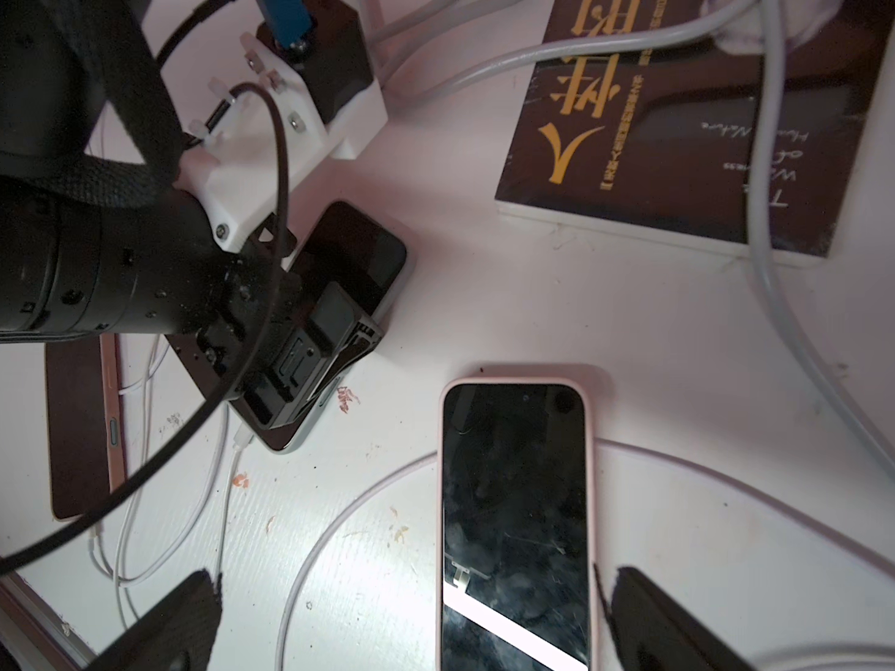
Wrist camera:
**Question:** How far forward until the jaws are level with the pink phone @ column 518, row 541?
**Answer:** About 8.0 centimeters

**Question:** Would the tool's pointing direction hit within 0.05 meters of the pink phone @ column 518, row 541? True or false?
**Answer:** False

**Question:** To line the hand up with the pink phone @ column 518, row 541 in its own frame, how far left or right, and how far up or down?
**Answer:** Right 5.3 centimeters; down 7.5 centimeters

